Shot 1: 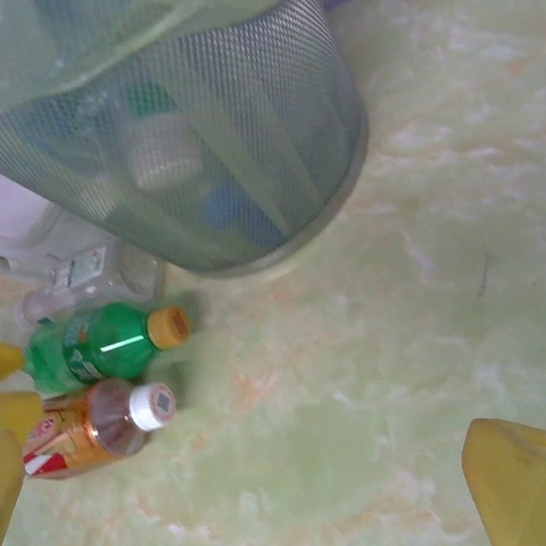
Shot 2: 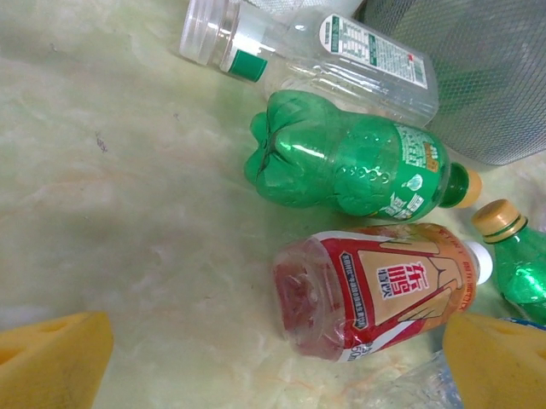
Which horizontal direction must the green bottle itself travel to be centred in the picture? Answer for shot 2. Left.
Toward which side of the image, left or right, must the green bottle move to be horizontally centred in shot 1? Right.
